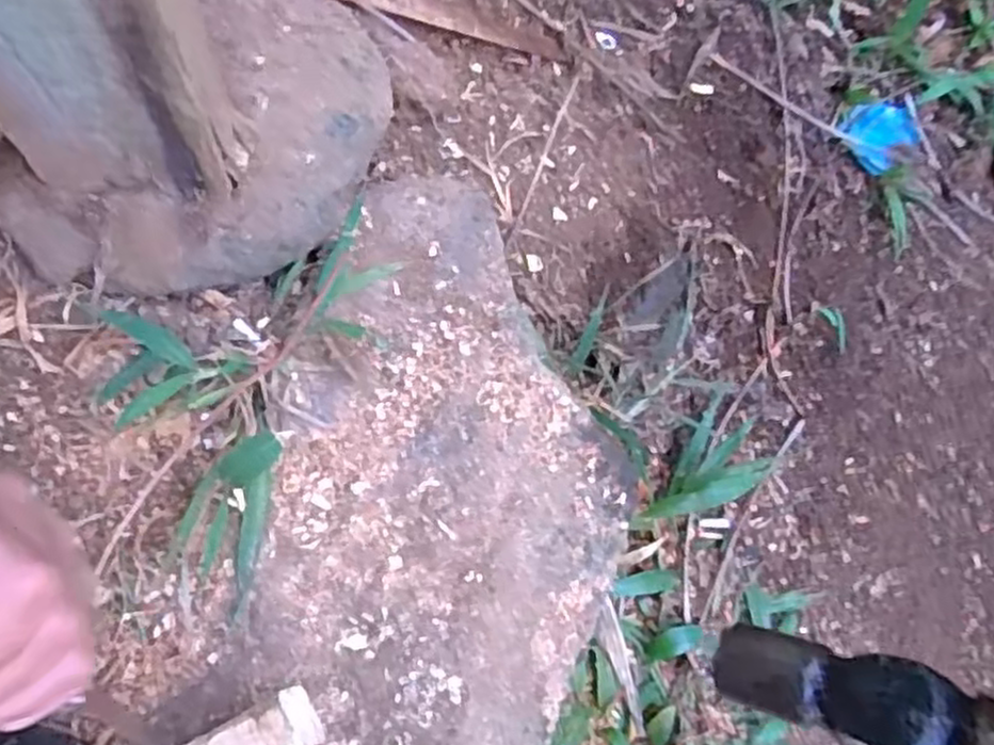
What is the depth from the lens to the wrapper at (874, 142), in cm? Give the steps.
Edge pixels: (852, 155), (905, 108)
True size across the line of sight ~ 6.8 cm
Size in the image = sqrt((905 - 852)**2 + (155 - 108)**2) = 71 px
Focal length ~ 810 px
Distance = focal length * true size / size in the image = 810 * 6.8 / 71 = 77.6 cm
